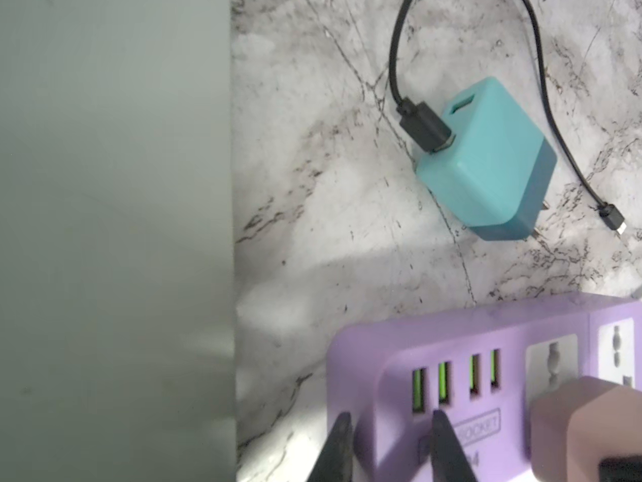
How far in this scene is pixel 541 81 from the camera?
0.459 ft

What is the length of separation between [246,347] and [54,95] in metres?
0.062

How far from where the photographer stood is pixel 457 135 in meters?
0.100

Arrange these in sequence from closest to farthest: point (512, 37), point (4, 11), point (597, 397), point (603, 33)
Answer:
point (4, 11)
point (597, 397)
point (512, 37)
point (603, 33)

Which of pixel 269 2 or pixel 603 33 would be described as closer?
pixel 269 2

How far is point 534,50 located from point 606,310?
0.364 ft

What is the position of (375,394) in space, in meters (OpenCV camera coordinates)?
(0.013, 0.034, 0.079)

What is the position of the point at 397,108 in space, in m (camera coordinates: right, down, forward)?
(0.024, -0.038, 0.101)

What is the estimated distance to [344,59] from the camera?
0.104m

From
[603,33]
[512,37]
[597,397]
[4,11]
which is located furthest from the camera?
[603,33]

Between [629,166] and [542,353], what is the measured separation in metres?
0.159

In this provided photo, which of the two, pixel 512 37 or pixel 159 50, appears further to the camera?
pixel 512 37

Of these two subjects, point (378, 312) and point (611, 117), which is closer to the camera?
point (378, 312)

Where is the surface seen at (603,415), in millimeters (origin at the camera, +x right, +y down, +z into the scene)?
(82, 48, 86)

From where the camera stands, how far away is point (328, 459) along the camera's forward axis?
0.076 meters

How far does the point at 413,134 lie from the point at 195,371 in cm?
8.3

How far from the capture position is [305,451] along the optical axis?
0.099 meters

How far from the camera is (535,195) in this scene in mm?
104

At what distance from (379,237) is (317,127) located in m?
0.037

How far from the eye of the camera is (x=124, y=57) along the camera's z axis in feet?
0.242

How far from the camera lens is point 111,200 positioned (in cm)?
7.3

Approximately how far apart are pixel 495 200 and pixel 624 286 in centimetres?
15.8

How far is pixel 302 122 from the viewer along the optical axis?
9.9cm
